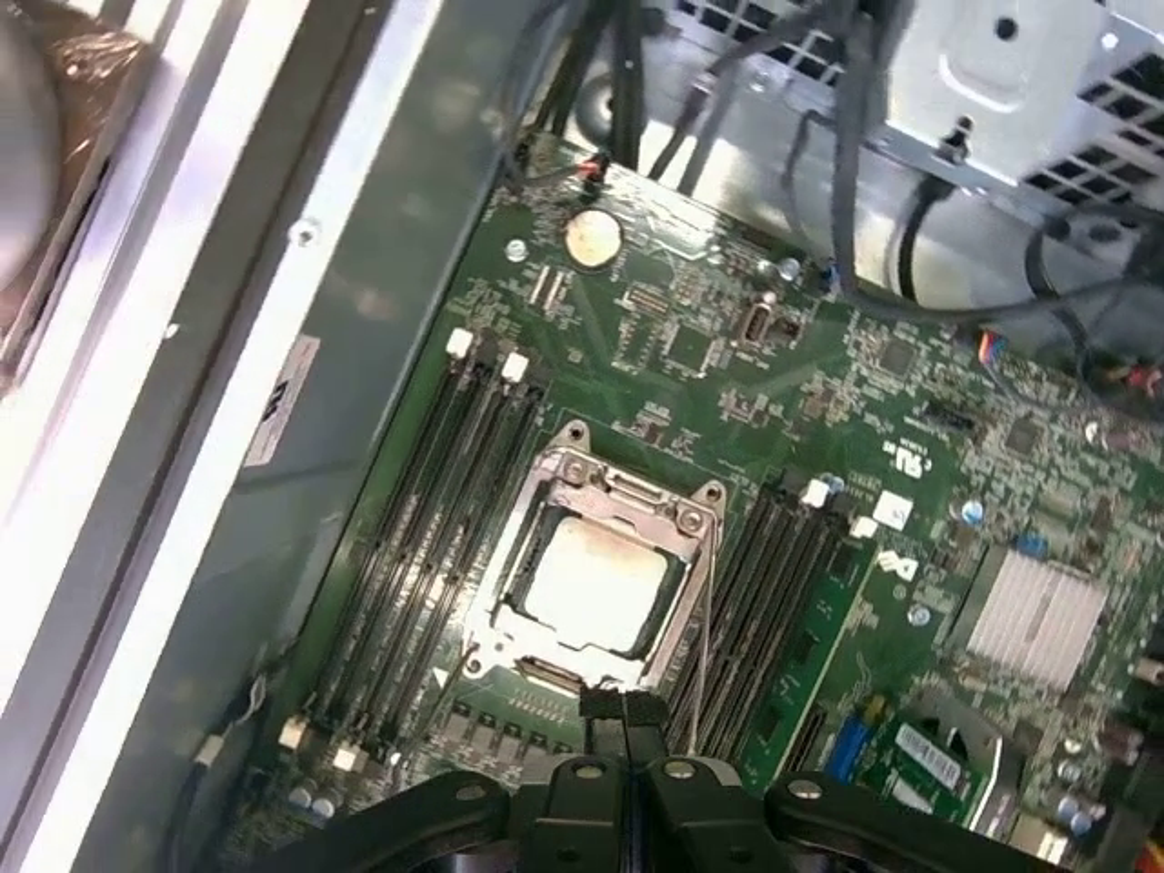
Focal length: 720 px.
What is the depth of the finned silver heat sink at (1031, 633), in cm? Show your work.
Physical span ≈ 4.4 cm
Endpoints: (1015, 672), (1062, 565)
Span in the image = √((1062 - 1015)² + (672 - 565)²) = 117 px
Distance from the camera = focal length · physical span / span in the image = 720 · 4.4 / 117 = 27.1 cm
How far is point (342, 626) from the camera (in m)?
0.264
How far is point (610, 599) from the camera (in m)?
0.263
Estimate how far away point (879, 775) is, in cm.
25.0
